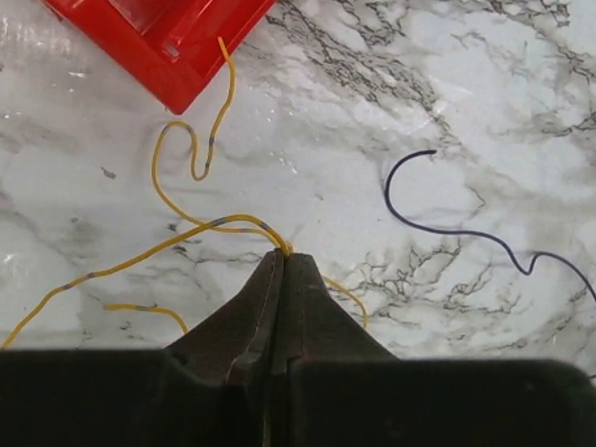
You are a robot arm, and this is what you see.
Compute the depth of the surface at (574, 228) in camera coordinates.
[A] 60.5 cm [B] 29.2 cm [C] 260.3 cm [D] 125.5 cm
B
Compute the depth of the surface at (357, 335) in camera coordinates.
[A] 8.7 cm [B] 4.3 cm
A
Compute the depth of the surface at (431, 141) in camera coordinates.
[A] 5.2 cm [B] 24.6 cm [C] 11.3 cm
B
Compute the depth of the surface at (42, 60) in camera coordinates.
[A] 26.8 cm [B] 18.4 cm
B
